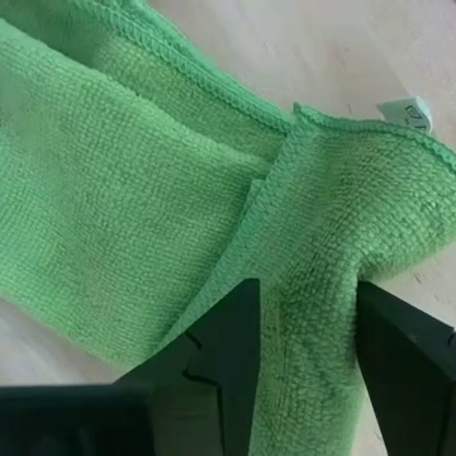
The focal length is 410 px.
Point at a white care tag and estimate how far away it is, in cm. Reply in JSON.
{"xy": [407, 112], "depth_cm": 14.6}
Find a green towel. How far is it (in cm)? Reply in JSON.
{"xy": [89, 170], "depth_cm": 13.4}
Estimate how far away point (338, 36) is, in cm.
15.4
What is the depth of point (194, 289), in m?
0.14
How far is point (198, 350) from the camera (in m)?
0.07
